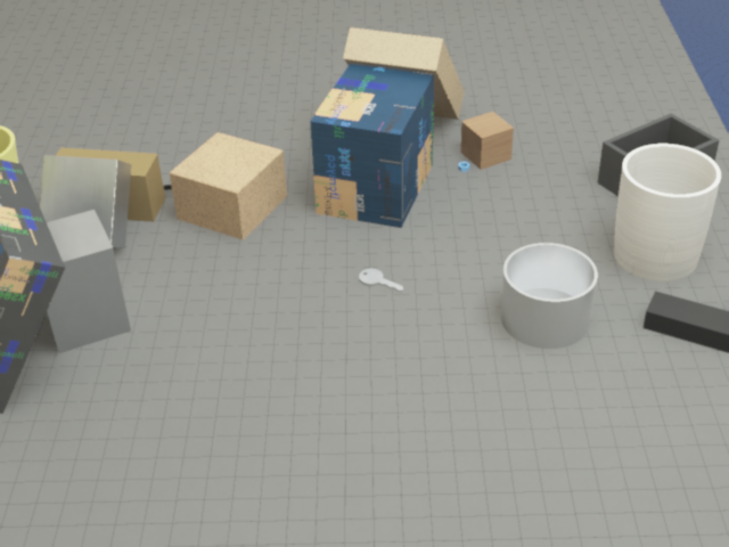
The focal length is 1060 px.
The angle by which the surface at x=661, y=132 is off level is 90 degrees.
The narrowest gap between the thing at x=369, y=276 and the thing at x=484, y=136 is 19 cm.
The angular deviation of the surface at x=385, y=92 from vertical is 90 degrees.
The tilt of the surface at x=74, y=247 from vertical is 90 degrees.
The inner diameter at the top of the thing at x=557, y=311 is 7 cm.
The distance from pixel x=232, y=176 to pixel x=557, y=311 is 32 cm.
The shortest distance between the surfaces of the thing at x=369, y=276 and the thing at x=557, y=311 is 8 cm.
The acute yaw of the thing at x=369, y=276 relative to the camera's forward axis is 64 degrees.
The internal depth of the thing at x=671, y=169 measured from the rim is 9 cm.
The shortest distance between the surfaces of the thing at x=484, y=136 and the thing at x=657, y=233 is 15 cm.
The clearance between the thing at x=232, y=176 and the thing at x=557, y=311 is 24 cm.
